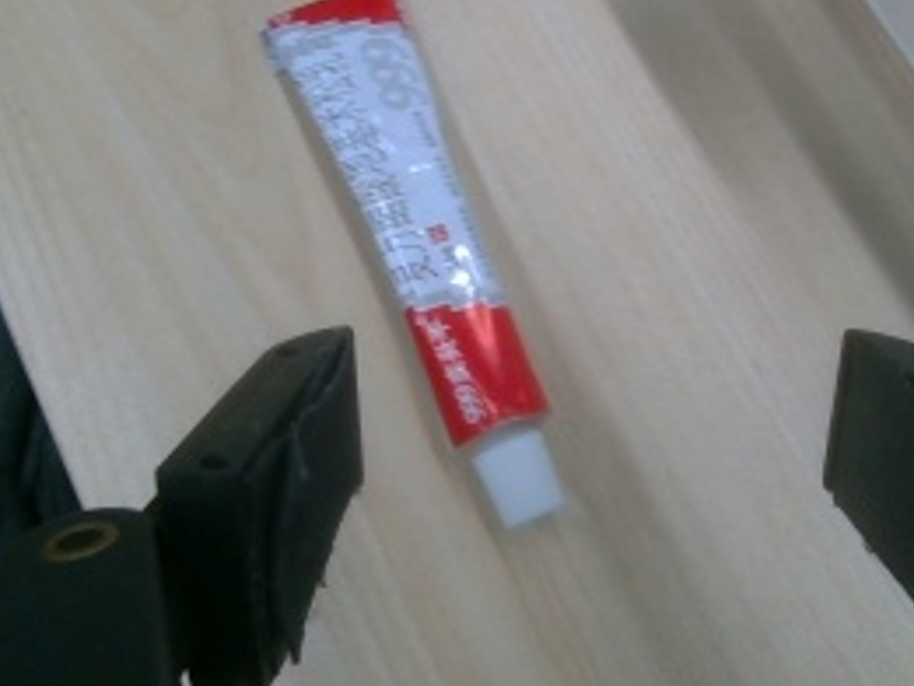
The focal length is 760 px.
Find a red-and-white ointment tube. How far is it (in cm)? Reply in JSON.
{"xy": [341, 47], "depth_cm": 16.2}
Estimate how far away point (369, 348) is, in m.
0.17
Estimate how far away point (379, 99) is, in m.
0.16
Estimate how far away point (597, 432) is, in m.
0.16
